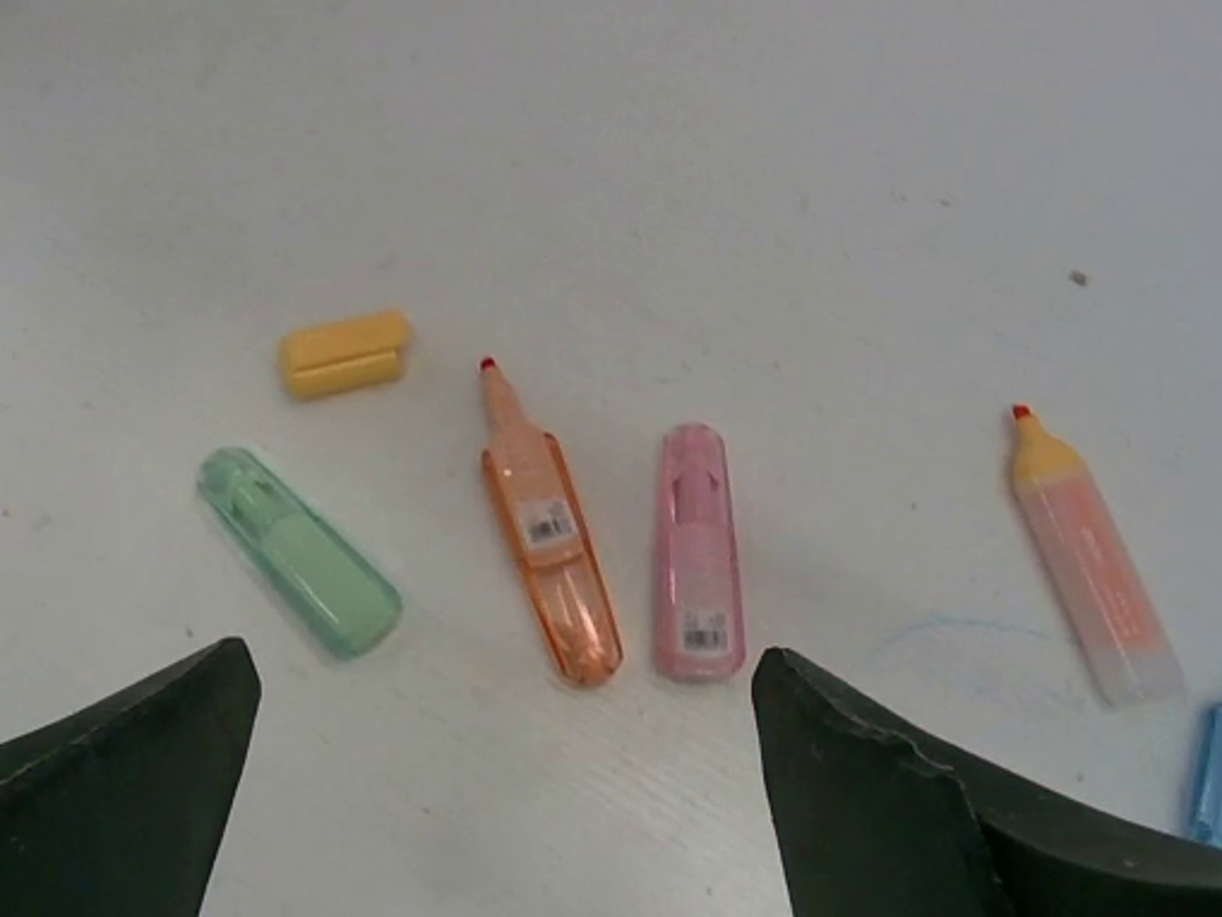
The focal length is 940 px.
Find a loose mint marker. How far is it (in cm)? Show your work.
Pixel: (301, 584)
Edge pixels: (267, 577), (323, 521)
Size in pixels = sqrt((323 - 267)**2 + (577 - 521)**2) = 79 px
True size ~ 2.5 cm
Distance from the camera = focal length * true size / size in pixels = 940 * 2.5 / 79 = 29.7 cm
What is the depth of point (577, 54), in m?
0.376
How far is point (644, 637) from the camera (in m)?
0.300
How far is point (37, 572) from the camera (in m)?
0.310
